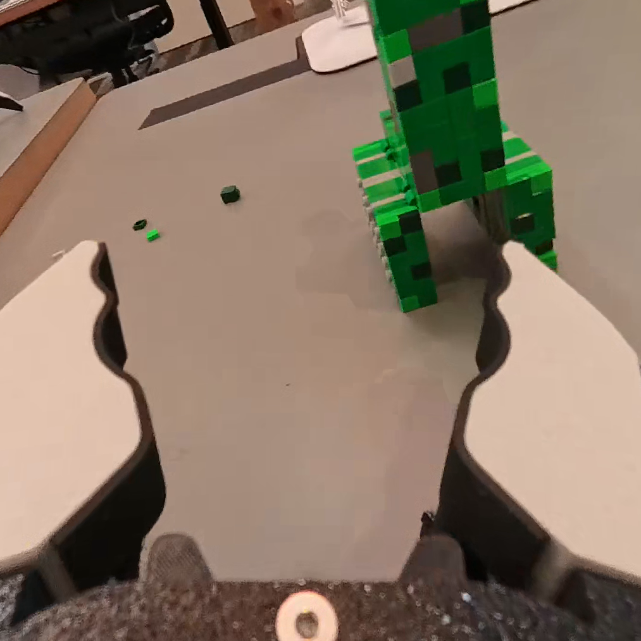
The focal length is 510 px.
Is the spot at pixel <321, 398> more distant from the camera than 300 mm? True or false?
false
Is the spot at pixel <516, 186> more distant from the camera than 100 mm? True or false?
true
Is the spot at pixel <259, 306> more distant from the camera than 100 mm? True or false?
true
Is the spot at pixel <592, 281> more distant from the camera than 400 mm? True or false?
false
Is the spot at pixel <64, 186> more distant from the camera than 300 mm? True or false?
true
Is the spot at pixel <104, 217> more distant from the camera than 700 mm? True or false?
false
